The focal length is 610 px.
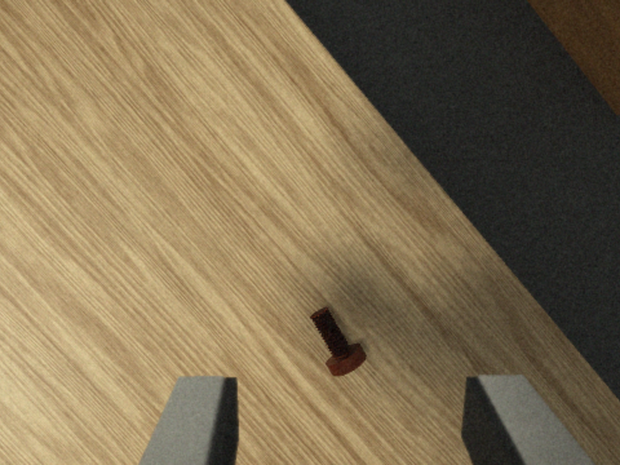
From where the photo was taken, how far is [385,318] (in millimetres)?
367

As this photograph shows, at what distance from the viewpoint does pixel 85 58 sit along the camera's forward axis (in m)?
0.332

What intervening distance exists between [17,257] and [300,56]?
196mm

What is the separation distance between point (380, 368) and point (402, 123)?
1.120 metres

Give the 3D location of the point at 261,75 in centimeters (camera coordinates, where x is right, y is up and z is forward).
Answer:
(-2.9, 9.2, 35.9)

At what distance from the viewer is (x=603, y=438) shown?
400mm

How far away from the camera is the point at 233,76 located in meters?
0.354

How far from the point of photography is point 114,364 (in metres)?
0.323

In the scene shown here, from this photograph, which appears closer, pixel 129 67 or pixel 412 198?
pixel 129 67

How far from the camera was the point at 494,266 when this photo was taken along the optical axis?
38.9 centimetres

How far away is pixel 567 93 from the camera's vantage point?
1.549m

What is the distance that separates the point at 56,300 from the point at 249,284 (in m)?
0.103

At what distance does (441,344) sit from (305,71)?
18.5 centimetres

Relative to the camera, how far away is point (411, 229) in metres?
0.376

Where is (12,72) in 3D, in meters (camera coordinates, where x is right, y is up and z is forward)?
(-0.158, 0.085, 0.321)
